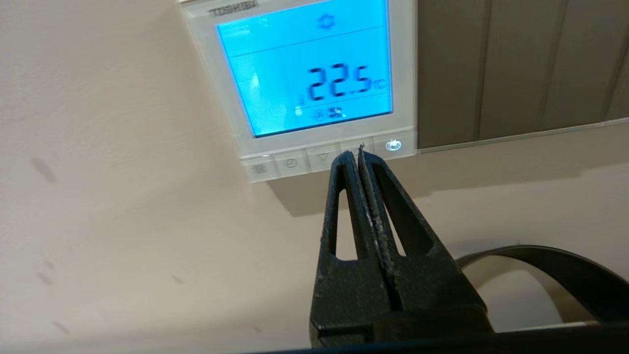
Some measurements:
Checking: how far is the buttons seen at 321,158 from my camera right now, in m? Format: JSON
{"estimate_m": 0.152}
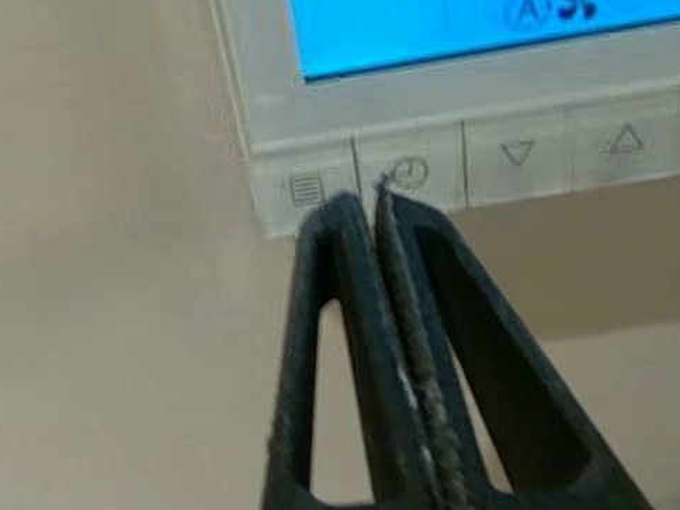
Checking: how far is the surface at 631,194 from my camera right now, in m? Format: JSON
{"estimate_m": 0.162}
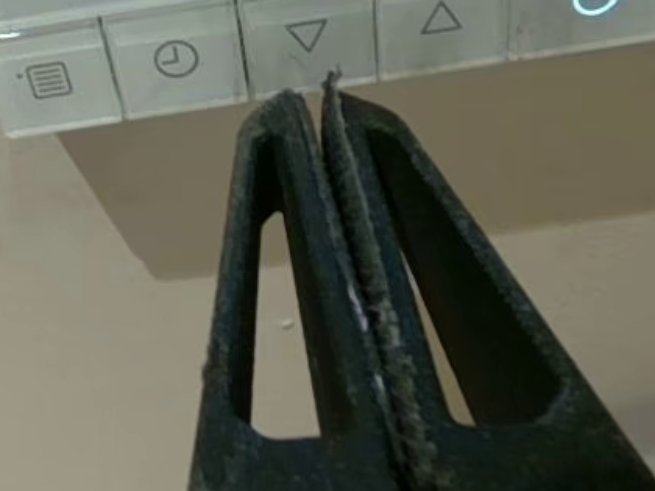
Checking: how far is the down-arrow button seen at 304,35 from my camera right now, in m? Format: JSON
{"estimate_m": 0.118}
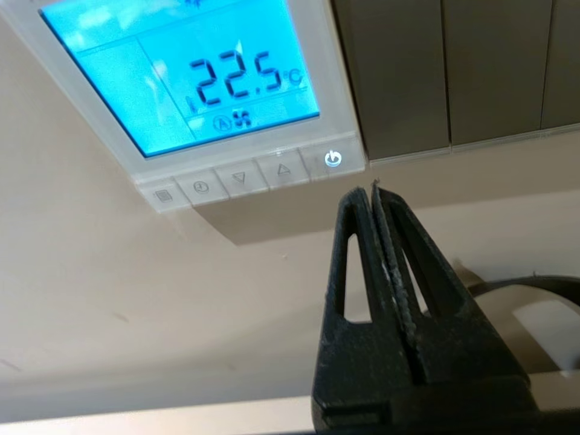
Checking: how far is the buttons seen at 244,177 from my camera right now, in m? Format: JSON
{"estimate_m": 0.142}
